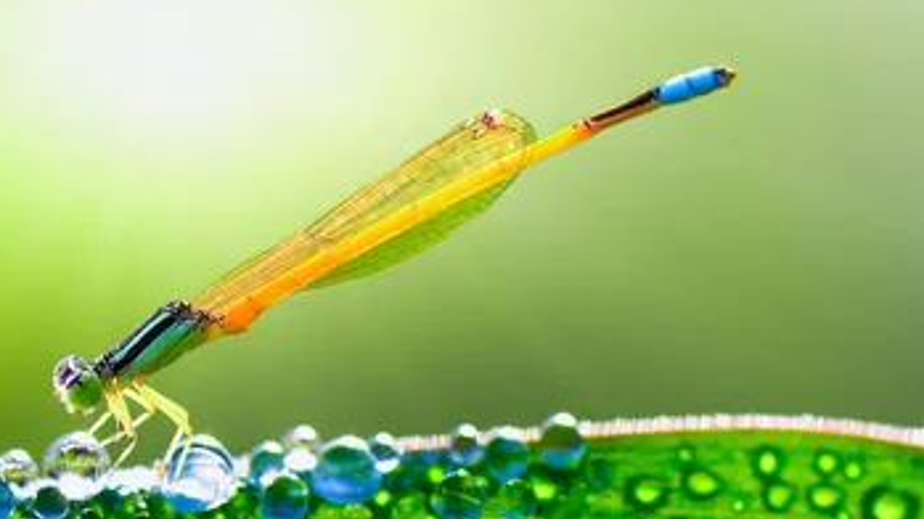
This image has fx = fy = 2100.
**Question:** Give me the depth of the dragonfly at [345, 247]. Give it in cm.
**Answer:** 7.0 cm

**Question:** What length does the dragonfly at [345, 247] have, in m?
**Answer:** 0.025 m

